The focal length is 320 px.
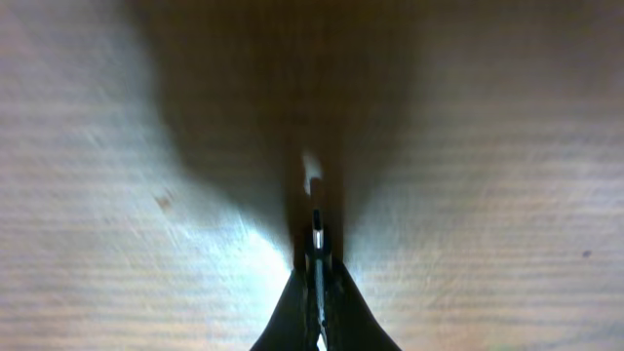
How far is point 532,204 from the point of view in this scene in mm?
84

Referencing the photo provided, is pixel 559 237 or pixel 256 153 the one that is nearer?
pixel 256 153

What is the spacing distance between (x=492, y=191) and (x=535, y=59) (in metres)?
0.033

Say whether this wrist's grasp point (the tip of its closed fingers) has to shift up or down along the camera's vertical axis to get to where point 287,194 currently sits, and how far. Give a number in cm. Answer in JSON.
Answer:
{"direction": "up", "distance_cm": 3.0}

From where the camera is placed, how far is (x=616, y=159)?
7.6 centimetres

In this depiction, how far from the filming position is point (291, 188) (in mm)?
76

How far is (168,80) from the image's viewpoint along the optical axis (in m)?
0.058

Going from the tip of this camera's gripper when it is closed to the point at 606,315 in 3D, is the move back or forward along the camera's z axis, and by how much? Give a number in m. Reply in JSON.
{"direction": "forward", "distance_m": 0.029}

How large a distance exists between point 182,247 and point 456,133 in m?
0.075

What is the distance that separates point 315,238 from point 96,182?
54mm

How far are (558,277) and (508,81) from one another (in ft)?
0.271

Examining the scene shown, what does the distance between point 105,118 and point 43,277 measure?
61 mm

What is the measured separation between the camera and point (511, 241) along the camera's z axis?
93mm

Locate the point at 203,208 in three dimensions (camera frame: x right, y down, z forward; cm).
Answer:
(-2.6, 0.8, 7.8)

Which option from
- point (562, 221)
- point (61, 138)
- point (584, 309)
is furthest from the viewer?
point (584, 309)

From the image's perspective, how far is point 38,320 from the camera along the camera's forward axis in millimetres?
103

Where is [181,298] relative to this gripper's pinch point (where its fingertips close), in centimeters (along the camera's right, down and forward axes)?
(-4.1, 0.5, 0.6)

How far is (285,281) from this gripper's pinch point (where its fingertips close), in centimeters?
0.8

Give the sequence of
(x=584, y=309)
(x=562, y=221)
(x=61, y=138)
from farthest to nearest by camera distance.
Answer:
(x=584, y=309) → (x=562, y=221) → (x=61, y=138)

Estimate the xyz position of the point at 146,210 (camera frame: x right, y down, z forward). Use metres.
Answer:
(-0.040, 0.009, 0.077)

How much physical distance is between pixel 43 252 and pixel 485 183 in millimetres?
117

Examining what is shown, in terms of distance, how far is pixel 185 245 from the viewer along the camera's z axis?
86mm

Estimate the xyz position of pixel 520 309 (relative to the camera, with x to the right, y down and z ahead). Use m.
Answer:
(0.079, 0.051, 0.118)

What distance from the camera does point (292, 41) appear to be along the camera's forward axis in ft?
0.183

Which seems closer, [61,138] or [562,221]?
[61,138]

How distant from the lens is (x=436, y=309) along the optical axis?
0.114m
